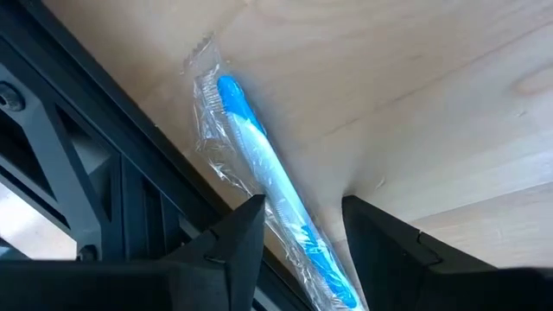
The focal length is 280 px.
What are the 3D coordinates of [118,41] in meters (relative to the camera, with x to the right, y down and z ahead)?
(-0.051, -0.037, 0.088)

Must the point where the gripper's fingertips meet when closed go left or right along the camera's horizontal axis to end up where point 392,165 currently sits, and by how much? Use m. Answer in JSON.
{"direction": "right", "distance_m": 0.026}

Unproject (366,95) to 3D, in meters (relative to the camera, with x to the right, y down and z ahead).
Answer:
(0.025, -0.018, 0.078)

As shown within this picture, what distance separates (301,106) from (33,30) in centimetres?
8.6

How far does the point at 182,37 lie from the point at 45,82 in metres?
0.046

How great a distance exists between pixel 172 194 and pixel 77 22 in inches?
2.53

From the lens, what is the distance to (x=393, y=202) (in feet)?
0.313

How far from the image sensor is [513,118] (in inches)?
2.83

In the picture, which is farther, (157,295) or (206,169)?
(206,169)

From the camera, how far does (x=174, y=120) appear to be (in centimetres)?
10.0

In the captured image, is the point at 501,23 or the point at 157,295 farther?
the point at 501,23

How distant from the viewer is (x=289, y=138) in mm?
92

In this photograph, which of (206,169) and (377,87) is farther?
(206,169)

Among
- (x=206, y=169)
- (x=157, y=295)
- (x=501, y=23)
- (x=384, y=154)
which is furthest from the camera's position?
(x=206, y=169)

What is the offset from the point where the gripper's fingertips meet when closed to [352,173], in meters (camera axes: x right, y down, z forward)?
(0.014, -0.014, -0.017)

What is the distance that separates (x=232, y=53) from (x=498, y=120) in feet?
0.245

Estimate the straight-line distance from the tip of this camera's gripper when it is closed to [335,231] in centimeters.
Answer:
1.6

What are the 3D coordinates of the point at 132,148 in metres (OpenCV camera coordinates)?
(-0.052, -0.004, 0.099)

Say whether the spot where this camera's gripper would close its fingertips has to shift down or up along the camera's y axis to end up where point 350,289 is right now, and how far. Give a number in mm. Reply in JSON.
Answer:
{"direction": "down", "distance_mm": 38}

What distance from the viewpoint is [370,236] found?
0.082 meters

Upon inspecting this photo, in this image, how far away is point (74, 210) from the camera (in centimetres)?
8.9

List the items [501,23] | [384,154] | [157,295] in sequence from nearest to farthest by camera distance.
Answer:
[157,295], [501,23], [384,154]

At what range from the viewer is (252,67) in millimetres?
82

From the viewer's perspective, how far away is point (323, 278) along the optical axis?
120mm

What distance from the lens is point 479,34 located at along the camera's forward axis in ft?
0.211

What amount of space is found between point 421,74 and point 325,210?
0.056m
